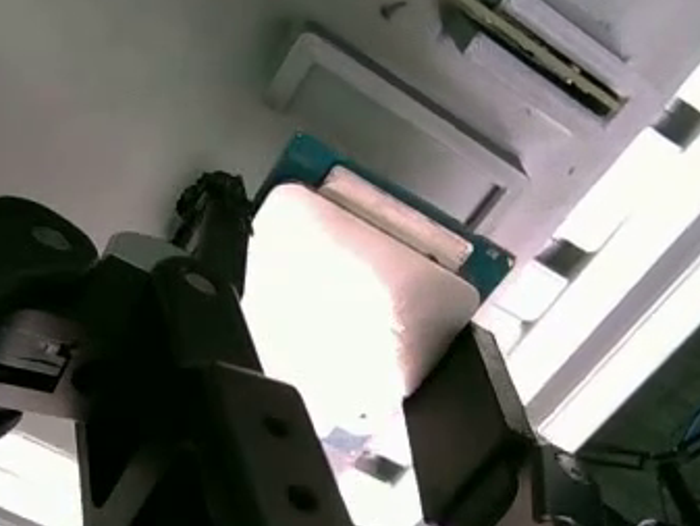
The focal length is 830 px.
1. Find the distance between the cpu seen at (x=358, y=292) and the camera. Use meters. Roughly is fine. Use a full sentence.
The distance from the camera to the cpu seen at (x=358, y=292) is 0.15 meters.
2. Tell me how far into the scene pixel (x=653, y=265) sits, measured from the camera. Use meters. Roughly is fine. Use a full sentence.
From where the picture was taken, pixel (x=653, y=265) is about 0.21 meters away.
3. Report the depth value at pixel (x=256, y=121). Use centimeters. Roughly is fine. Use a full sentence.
The depth of pixel (x=256, y=121) is 18 centimeters.
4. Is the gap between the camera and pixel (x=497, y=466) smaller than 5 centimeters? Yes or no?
No
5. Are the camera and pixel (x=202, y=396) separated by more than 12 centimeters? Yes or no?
No
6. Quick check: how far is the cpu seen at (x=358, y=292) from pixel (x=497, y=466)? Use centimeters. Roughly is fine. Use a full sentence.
In the real scene, the cpu seen at (x=358, y=292) and pixel (x=497, y=466) are separated by 4 centimeters, point to point.
